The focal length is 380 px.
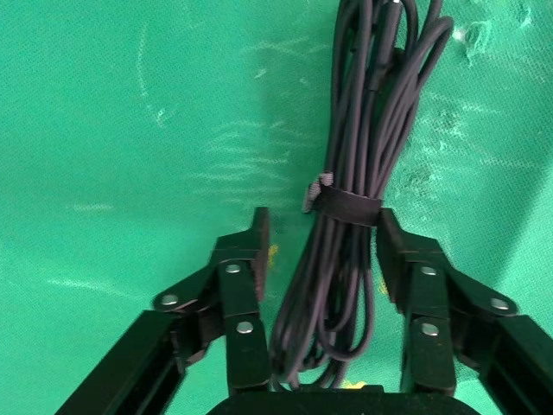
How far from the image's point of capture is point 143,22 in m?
0.166

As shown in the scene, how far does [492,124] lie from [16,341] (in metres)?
0.267

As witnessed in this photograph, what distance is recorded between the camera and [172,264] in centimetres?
19.2

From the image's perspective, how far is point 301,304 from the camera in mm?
165

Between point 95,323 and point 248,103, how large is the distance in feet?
0.464

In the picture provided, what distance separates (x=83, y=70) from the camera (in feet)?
0.571

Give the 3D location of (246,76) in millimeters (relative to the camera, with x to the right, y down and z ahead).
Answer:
(-13, -58, 167)

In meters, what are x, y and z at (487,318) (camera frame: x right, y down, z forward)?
(0.057, 0.030, 0.096)

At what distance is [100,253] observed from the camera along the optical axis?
0.640ft

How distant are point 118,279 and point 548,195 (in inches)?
8.40

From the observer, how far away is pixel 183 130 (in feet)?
0.576

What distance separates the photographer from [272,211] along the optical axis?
0.592ft

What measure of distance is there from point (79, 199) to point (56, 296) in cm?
5.6

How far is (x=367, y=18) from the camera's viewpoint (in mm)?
139
